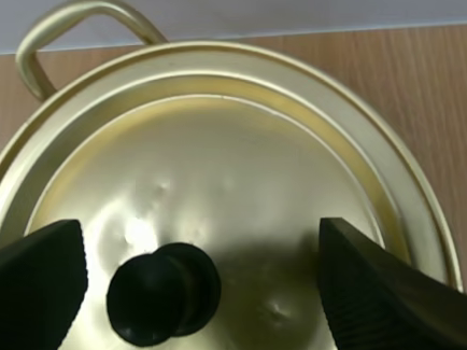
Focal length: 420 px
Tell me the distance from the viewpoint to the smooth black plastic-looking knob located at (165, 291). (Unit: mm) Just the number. 112
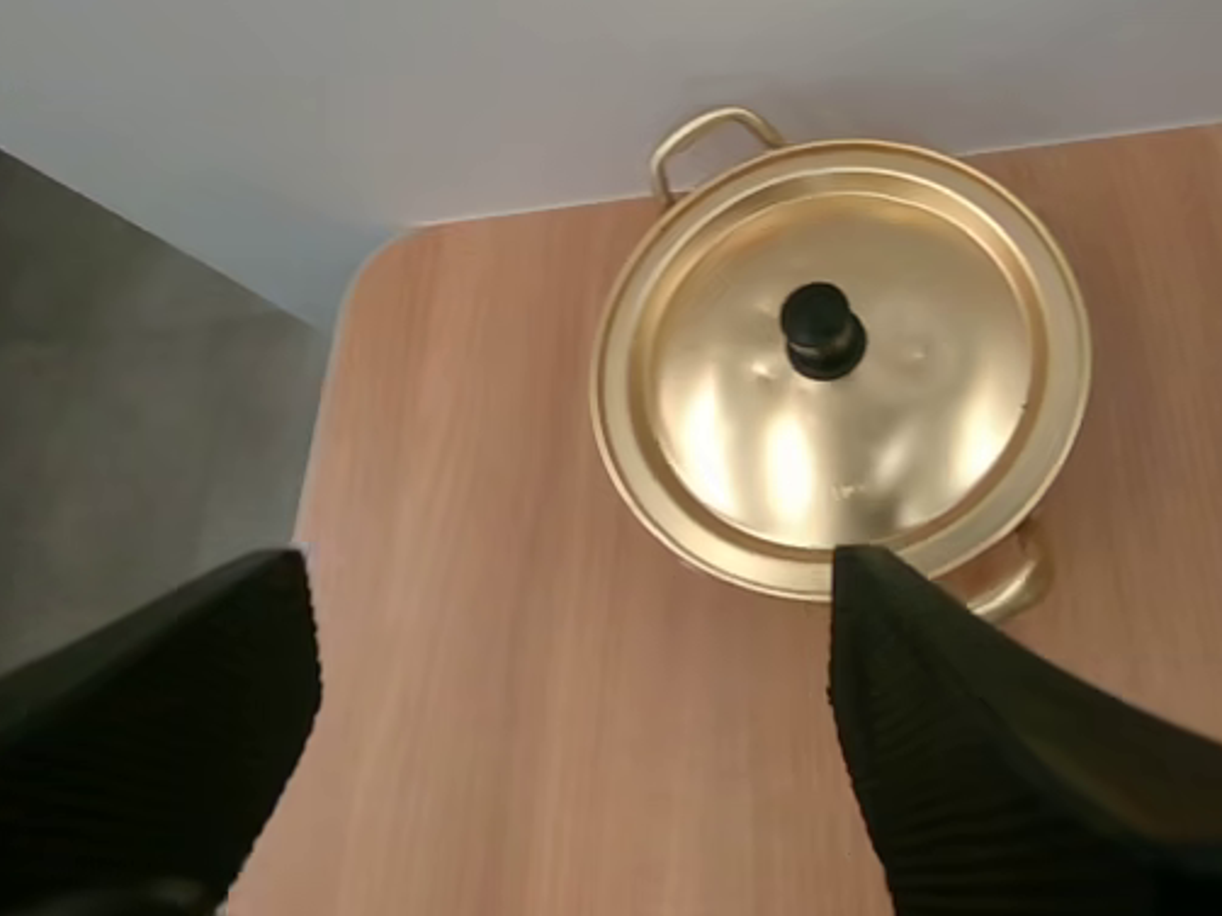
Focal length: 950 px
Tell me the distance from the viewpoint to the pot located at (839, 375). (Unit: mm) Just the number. 317
